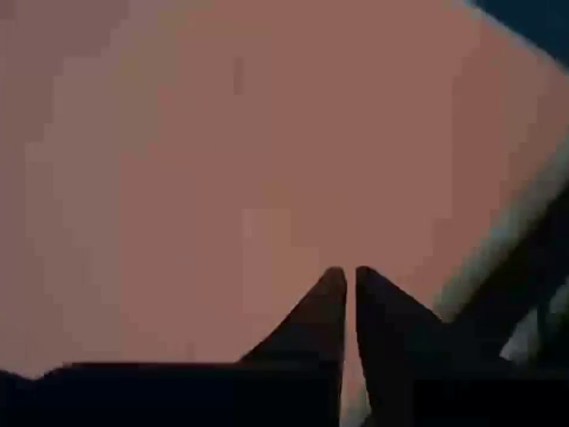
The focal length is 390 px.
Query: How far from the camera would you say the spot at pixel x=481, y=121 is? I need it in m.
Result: roughly 0.212 m
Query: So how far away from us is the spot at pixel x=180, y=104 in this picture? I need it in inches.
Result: roughly 10.2 in
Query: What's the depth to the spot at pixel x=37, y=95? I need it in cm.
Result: roughly 28.8 cm
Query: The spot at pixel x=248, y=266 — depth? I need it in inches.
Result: roughly 10.6 in
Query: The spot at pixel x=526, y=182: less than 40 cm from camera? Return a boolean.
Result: true
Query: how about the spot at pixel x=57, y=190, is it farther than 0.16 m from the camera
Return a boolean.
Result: true
